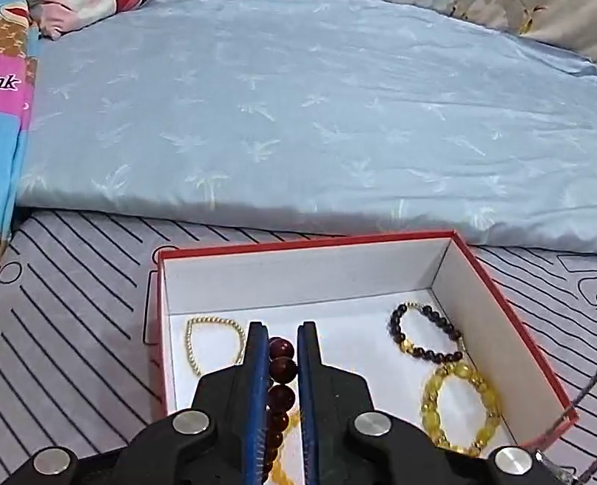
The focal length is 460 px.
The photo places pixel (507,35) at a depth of 1021 millimetres.
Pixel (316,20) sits 894 millimetres from the camera.
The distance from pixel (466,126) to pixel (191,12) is 609 millimetres.
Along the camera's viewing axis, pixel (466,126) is 588 millimetres out.
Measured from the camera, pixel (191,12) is 841 millimetres away.
